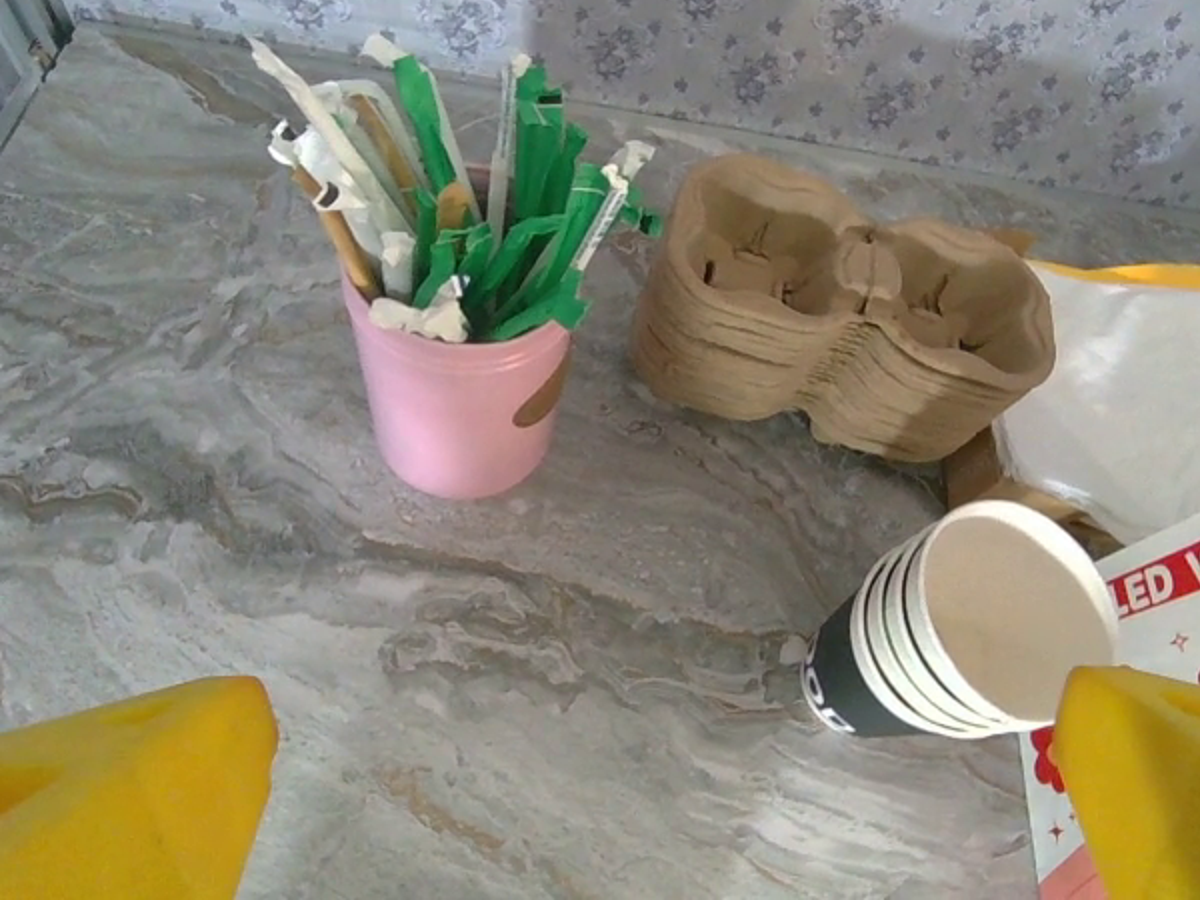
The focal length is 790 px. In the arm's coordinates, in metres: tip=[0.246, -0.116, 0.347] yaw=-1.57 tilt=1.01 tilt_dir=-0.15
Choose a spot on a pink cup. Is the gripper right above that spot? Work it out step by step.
Pink cup: pixel (457, 391)
Spot straight below the gripper: (507, 848)
Gap right in the image ~ -0.045 m
Gap up in the image ~ 0.174 m
Image right, in the arm's axes = (cos(yaw), sin(yaw)) = (cos(-1.57), sin(-1.57)) = (0.001, -1.000)
Image up, in the arm's axes = (-sin(yaw), cos(yaw)) = (1.000, 0.001)
Move = gap right * image right + gap up * image up = -0.045 * (0.001, -1.000) + 0.174 * (1.000, 0.001) = (0.174, 0.045) m
Goal = tip + move = (0.246, -0.116) + (0.174, 0.045) = (0.420, -0.071) m
Length of the move = sqrt(0.174**2 + 0.045**2) = 0.180 m
Lined up (within 0.02 m)? 0.180 >= 0.02, so no
